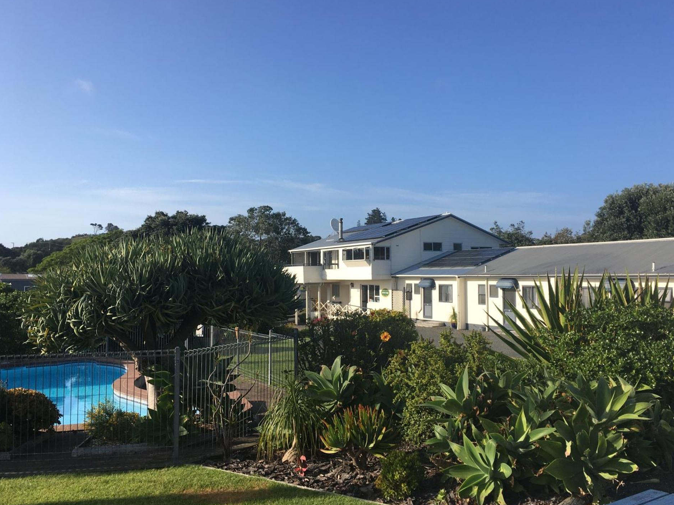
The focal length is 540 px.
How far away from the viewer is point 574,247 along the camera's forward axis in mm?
30869

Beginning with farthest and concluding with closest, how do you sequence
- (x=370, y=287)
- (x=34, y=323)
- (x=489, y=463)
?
1. (x=370, y=287)
2. (x=34, y=323)
3. (x=489, y=463)

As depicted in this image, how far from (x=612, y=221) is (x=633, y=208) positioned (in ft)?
6.64

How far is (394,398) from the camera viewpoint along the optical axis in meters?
7.46

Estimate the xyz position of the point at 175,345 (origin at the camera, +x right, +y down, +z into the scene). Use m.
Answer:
(-3.41, 1.97, 11.51)

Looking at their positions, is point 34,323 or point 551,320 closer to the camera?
point 551,320

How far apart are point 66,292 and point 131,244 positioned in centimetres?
168

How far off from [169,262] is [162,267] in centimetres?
15

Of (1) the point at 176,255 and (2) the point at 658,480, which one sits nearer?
(2) the point at 658,480

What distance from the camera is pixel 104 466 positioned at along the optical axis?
749 cm

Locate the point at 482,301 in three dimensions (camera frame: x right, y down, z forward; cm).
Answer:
(793, 270, 2948)

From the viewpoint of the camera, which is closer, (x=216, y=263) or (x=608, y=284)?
(x=216, y=263)

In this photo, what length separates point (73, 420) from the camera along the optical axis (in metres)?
13.2

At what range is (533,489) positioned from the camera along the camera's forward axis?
18.9 ft

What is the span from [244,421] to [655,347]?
20.3 ft

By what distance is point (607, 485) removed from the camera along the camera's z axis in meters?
5.65

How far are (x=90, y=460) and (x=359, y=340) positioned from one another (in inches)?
201

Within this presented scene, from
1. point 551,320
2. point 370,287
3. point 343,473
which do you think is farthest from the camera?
point 370,287

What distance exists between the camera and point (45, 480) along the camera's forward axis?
6.89 metres

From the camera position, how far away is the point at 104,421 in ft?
28.1

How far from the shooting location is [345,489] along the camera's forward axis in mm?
6298

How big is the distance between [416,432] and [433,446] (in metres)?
0.63

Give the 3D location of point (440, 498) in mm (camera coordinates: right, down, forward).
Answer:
(1094, 2593, 5700)
